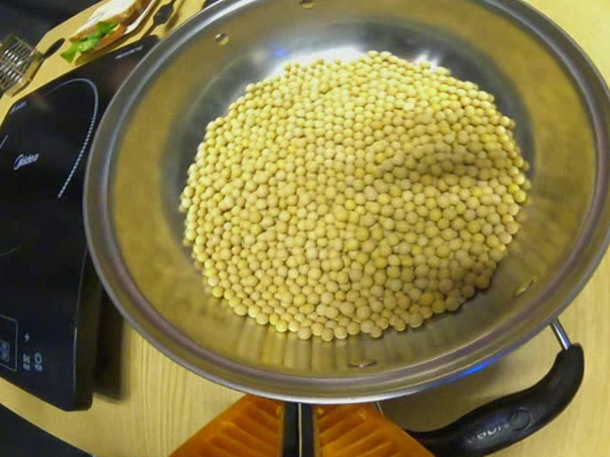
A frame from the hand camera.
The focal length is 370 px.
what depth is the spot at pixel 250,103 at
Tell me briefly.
226 millimeters, roughly.
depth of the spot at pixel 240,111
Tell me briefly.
Looks like 227 millimeters.
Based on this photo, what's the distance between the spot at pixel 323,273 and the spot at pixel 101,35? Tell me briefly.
About 470 millimeters apart.
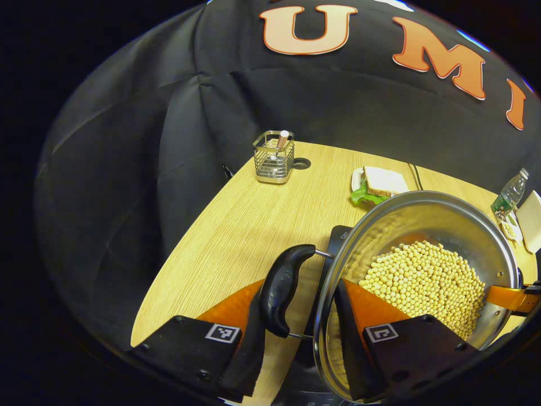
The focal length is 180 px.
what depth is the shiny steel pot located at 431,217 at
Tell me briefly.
149 millimeters, roughly.
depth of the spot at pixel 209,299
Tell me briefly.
Looks like 240 millimeters.
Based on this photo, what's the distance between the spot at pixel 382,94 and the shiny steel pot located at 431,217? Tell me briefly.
About 373 millimeters apart.
